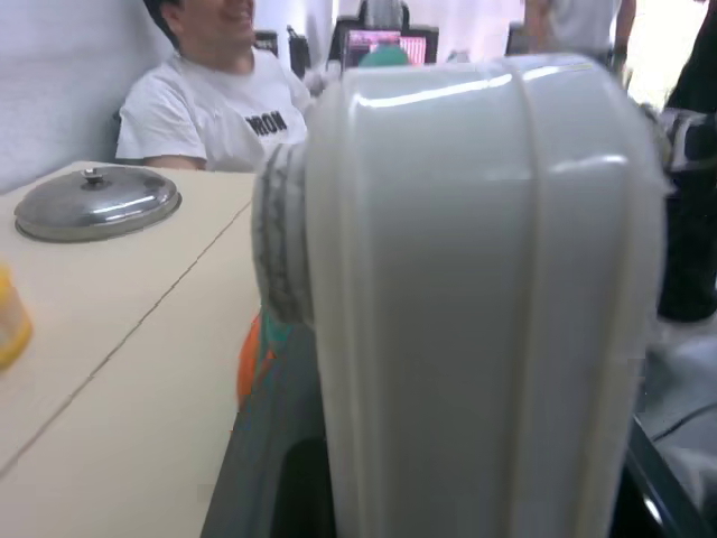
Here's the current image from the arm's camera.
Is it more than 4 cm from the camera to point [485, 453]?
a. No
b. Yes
b
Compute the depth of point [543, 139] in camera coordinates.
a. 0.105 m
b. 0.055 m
b
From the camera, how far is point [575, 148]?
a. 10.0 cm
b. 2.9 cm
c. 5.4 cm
c
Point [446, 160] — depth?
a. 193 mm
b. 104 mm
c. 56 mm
c
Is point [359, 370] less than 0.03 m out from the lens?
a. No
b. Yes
a
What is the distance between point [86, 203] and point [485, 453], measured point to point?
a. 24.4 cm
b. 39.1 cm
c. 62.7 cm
c
